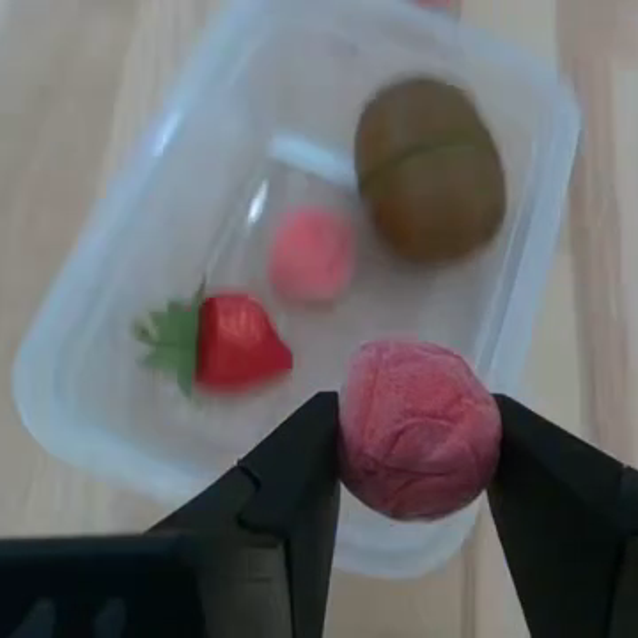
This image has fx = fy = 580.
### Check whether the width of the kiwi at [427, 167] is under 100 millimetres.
Yes

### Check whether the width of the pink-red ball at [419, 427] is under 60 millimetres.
Yes

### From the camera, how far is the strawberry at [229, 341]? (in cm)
17.4 centimetres

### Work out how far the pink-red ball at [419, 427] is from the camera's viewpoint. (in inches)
3.2 inches

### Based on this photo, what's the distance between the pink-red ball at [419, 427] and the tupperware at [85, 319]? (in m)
0.155 metres

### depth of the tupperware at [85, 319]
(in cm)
19.6 centimetres

